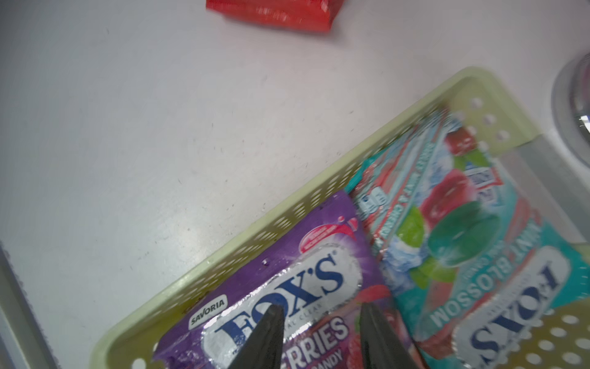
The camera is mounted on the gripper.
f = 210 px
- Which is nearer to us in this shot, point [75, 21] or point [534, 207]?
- Point [534, 207].
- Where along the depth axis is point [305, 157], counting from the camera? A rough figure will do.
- 20 centimeters.
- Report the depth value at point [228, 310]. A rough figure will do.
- 12 centimeters.
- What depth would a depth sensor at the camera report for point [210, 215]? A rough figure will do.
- 19 centimeters.
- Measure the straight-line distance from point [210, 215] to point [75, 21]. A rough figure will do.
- 24 centimeters.
